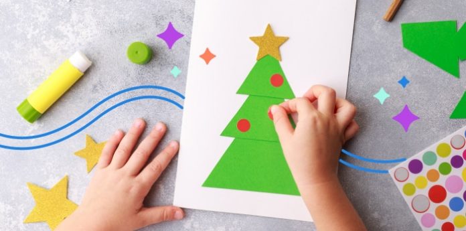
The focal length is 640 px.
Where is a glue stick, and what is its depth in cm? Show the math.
Pixel: (53, 87)
Edge pixels: (23, 117), (86, 57)
Size in the image = √((86 - 23)² + (117 - 57)²) = 87 px
Real size ≈ 9.7 cm
Distance = focal length · real size / size in the image = 640 · 9.7 / 87 = 71.4 cm
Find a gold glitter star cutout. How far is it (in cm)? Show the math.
Pixel: (50, 204)
Edge pixels: (24, 222), (67, 187)
Size in the image = √((67 - 24)² + (222 - 187)²) = 55 px
Real size ≈ 6.2 cm
Distance = focal length · real size / size in the image = 640 · 6.2 / 55 = 72.1 cm
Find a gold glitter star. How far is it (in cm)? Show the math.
Pixel: (91, 152)
Edge pixels: (88, 172), (93, 140)
Size in the image = √((93 - 88)² + (172 - 140)²) = 32 px
Real size ≈ 3.7 cm
Distance = focal length · real size / size in the image = 640 · 3.7 / 32 = 74.0 cm
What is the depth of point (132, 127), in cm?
71.2
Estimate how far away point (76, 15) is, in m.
0.72
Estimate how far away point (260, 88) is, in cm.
70.7
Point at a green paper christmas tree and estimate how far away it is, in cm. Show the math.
Pixel: (257, 129)
Edge pixels: (249, 189), (269, 25)
Size in the image = √((269 - 249)² + (189 - 25)²) = 165 px
Real size ≈ 18.3 cm
Distance = focal length · real size / size in the image = 640 · 18.3 / 165 = 71.0 cm
